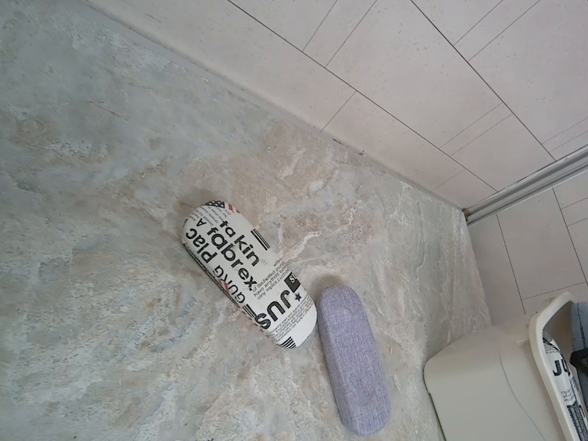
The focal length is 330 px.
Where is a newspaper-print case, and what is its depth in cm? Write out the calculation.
Location: (249, 274)
Edges: (192, 212), (312, 332)
Size in pixels = sqrt((312 - 192)**2 + (332 - 212)**2) = 170 px
Real size ~ 15.7 cm
Distance = focal length * real size / size in pixels = 330 * 15.7 / 170 = 30.5 cm
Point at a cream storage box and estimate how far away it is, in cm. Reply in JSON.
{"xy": [483, 390], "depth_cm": 39.7}
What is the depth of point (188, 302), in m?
0.296
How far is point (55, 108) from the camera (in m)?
0.276
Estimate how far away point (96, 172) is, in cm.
28.1
